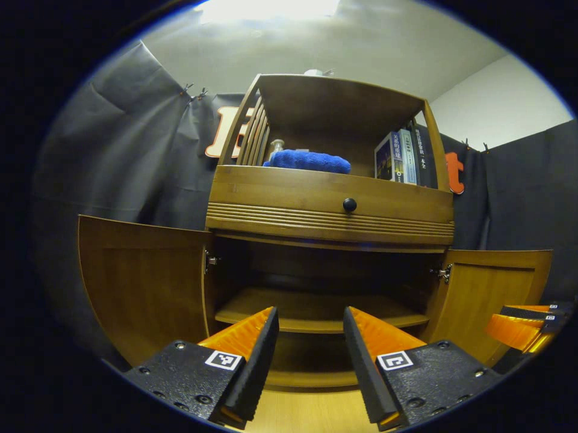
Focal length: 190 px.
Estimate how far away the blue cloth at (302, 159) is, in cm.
41.1
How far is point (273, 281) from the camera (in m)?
0.643
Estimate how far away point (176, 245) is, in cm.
24.9
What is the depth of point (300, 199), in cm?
35.1
